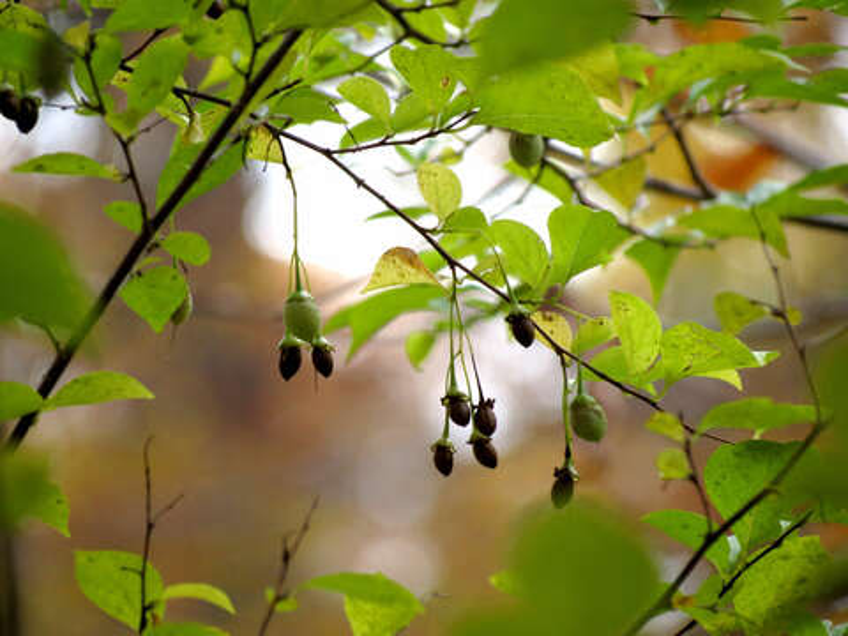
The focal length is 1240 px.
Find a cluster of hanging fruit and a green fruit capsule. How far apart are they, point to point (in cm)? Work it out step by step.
Cluster of hanging fruit: pixel (302, 336), depth ≈ 35.2 cm
Green fruit capsule: pixel (302, 317), depth ≈ 35.0 cm
Gap in the image plane ≈ 0.6 cm
Depth gap = 35.2 − 35.0 = 0.2 cm
Straight-line distance = √(gap in the image plane² + depth gap²) = √(0.6² + 0.2²) = 0.6 cm
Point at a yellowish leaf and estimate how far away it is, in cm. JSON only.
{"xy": [400, 271], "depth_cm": 35.3}
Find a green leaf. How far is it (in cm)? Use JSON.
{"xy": [545, 105], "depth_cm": 31.4}
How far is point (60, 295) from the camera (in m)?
0.19
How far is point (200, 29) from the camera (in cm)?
30.3
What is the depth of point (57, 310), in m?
0.19
